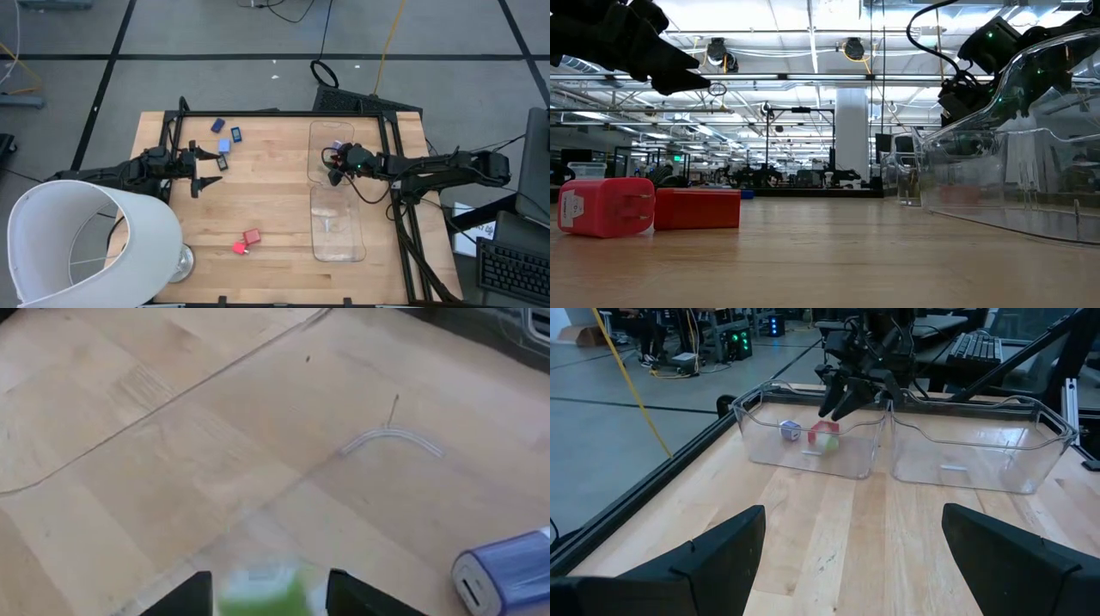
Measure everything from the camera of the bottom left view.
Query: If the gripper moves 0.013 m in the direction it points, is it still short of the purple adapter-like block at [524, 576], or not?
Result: yes
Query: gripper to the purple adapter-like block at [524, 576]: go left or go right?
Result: Right, as far as I can tell.
